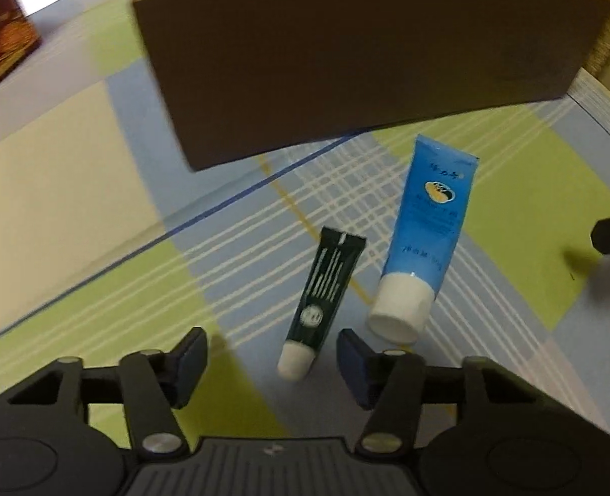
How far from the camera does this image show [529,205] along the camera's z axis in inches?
8.02

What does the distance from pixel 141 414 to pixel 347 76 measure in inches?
6.54

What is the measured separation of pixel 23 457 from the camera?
4.4 centimetres

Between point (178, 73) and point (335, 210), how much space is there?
0.104 m

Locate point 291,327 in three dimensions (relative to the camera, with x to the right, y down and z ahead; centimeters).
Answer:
(-0.6, 3.6, 16.6)

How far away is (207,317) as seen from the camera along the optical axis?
0.555 ft

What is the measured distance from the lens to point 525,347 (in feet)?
0.539

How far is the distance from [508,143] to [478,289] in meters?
0.117

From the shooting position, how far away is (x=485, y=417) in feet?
0.213

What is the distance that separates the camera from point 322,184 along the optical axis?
0.204m

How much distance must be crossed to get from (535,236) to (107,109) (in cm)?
29.5

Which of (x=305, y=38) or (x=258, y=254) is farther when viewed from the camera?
(x=258, y=254)

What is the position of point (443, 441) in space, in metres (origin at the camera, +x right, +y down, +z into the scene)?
(0.026, 0.035, 0.059)

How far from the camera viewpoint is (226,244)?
186mm

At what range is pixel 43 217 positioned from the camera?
0.188 metres

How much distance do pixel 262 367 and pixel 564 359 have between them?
0.160 m

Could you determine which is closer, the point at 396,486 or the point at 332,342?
the point at 396,486

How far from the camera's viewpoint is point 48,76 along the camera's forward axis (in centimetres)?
25.2

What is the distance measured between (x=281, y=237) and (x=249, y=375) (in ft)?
0.230

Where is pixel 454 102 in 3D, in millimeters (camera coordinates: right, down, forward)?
(97, -92, 215)

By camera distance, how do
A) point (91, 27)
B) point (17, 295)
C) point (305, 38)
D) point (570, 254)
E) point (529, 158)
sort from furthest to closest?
point (91, 27)
point (529, 158)
point (570, 254)
point (17, 295)
point (305, 38)

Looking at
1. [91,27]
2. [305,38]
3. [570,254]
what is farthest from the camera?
[91,27]

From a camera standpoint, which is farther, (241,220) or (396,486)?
(241,220)
